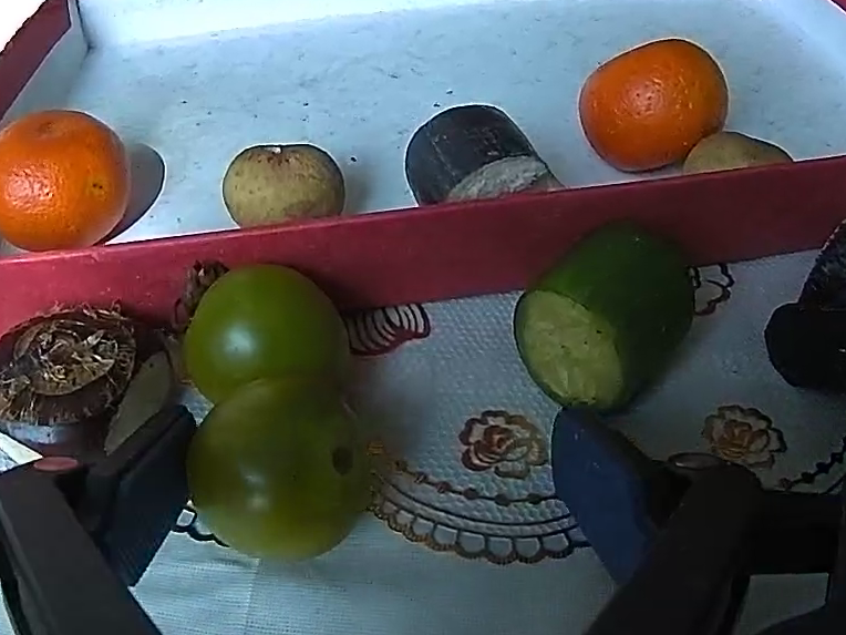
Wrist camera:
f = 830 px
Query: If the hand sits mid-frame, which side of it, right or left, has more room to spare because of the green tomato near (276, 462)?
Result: right
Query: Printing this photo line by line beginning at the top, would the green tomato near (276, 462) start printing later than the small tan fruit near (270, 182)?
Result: yes
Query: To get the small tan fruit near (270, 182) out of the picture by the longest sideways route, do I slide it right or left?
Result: right
